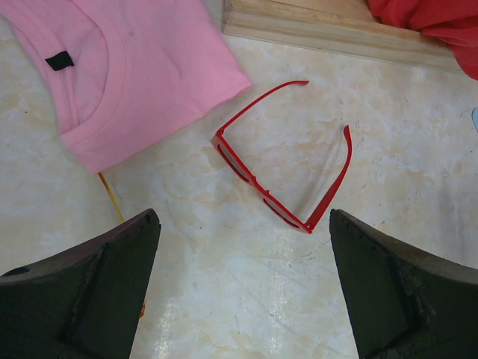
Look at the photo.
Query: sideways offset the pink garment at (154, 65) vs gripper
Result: Left: 9.2 cm
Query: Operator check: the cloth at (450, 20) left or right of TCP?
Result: Right
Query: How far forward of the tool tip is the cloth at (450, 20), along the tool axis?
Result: ~25.7 cm
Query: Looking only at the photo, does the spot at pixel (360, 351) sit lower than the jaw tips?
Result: Yes
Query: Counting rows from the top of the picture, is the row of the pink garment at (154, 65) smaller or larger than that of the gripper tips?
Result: Smaller
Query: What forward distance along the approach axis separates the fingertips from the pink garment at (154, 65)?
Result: ~19.6 cm
